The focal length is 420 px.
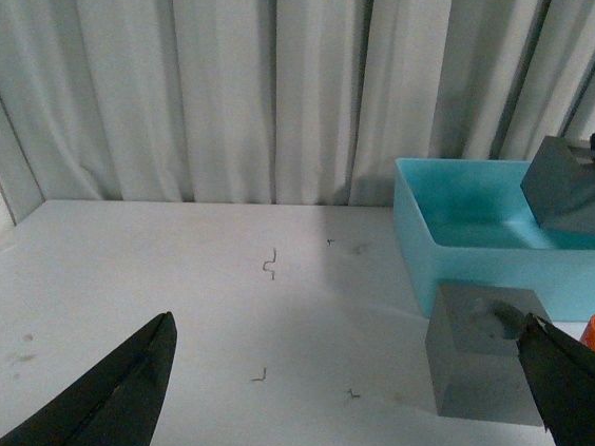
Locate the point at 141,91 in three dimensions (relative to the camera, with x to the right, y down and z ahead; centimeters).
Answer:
(-21.5, -18.2, 58.2)

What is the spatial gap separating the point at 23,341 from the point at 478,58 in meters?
0.656

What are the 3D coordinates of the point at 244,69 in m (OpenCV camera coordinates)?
(-0.072, -0.209, 0.575)

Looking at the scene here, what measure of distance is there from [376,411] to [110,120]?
51.7 cm

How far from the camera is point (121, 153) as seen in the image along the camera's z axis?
635 mm

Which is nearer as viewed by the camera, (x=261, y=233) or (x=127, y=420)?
(x=127, y=420)

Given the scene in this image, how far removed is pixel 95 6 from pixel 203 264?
34.7 cm

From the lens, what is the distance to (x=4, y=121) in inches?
23.88

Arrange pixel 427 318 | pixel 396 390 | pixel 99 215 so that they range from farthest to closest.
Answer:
pixel 99 215
pixel 427 318
pixel 396 390

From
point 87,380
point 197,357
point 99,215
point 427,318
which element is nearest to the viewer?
point 87,380

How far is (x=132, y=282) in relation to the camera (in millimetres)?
526

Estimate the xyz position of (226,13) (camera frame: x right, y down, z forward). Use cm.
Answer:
(-9.0, -26.4, 53.2)

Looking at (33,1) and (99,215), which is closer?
(33,1)

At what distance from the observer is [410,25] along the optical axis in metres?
0.528

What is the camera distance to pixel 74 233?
0.616m

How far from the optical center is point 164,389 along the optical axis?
0.307 ft

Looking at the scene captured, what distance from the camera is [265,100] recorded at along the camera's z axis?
23.79 inches

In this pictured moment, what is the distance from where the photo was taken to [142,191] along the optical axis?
679 millimetres

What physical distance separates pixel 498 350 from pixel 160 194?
1.775 feet

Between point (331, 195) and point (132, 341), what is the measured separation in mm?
613

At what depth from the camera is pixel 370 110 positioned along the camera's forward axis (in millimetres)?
593

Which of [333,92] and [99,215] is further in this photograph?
[99,215]

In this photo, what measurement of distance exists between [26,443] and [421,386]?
0.385 meters
